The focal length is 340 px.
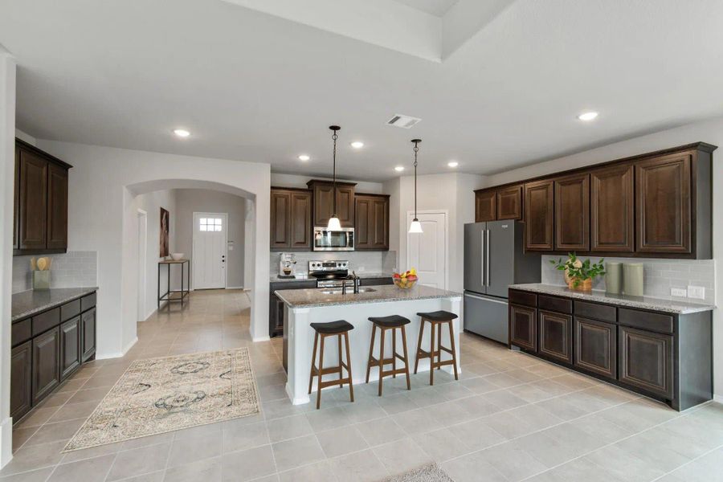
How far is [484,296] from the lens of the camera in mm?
5207

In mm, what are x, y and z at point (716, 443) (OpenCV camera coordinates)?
(2621, 1499, 2512)

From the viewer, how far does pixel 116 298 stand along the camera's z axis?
14.0 feet

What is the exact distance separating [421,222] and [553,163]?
6.95 ft

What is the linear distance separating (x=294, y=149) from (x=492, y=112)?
7.95 ft

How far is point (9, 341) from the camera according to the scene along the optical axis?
7.45 ft

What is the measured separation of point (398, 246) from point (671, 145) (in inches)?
148

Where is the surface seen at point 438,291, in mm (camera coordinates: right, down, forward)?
(895, 586, 3967)

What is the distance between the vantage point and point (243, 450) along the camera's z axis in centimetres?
242

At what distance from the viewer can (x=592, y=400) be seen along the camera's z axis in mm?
3193

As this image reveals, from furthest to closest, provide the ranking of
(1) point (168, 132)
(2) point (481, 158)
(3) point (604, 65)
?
(2) point (481, 158)
(1) point (168, 132)
(3) point (604, 65)

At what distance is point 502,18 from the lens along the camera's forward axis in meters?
1.79

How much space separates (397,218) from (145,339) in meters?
4.36

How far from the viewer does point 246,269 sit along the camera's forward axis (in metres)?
9.30

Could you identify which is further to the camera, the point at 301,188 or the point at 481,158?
the point at 301,188

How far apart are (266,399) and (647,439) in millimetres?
3109

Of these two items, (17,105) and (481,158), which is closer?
(17,105)

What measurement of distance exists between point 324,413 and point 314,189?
3674 mm

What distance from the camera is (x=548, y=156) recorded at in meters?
4.62

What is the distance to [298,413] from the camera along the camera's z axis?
2.95 m

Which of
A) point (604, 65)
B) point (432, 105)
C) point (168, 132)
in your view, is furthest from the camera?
point (168, 132)

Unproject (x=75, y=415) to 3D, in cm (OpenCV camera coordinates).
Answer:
(-240, 147, 285)

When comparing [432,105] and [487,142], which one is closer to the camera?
[432,105]
